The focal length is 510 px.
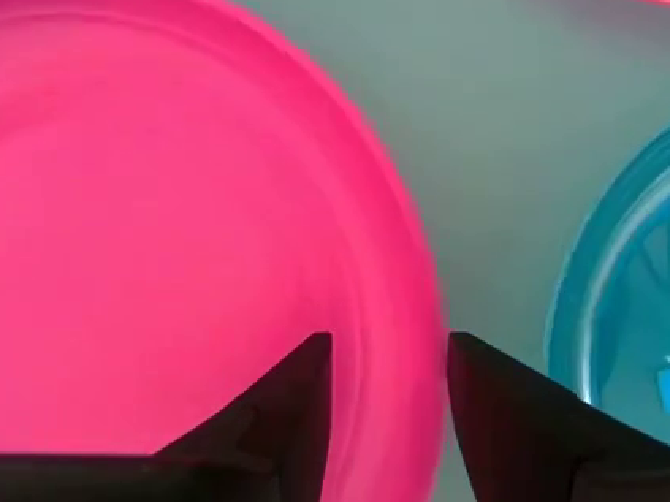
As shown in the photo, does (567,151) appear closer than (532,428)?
No

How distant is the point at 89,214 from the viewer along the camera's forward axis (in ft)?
0.439

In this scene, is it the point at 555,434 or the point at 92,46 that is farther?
the point at 92,46

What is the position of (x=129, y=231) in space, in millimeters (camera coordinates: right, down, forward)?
(-53, -5, 133)

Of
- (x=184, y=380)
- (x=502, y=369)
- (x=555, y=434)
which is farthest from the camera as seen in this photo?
(x=184, y=380)

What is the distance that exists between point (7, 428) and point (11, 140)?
7.5cm

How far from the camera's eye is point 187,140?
134mm

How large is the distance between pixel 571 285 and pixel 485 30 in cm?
7.3

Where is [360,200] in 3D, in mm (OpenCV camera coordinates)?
(6, -13, 132)

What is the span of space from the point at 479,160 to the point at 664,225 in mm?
51

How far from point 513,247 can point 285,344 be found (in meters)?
0.065

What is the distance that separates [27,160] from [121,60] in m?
0.036

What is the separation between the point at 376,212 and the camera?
0.132m

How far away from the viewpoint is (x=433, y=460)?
12.4 centimetres

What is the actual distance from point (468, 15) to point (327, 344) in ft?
0.332

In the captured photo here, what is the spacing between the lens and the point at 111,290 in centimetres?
13.3

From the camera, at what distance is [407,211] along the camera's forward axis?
0.432 feet

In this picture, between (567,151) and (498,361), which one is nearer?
(498,361)

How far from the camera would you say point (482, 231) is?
0.136 m

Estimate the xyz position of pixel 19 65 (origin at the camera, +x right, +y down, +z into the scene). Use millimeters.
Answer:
(-81, -47, 132)

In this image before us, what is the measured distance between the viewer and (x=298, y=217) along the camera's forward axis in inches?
5.22

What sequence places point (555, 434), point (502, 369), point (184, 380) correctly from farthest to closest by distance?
point (184, 380) > point (502, 369) > point (555, 434)

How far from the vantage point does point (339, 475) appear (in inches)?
5.00
